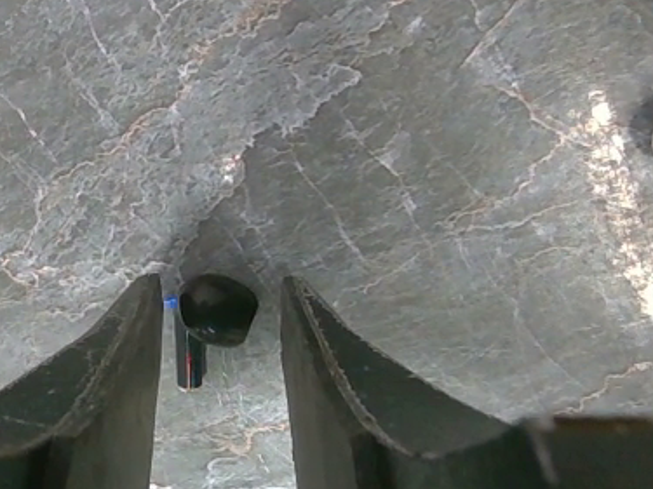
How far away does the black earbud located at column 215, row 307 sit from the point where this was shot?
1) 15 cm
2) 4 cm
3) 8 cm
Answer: 1) 15 cm
